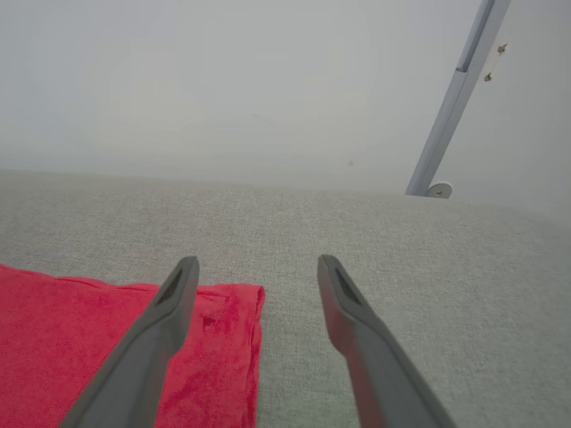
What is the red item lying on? a grey surface
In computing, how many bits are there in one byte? eight bits
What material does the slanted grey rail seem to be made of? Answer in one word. metal
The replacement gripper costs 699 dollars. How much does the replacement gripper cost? 699 dollars
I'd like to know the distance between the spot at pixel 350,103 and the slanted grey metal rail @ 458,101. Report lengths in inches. about 6.4 inches
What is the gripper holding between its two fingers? nothing
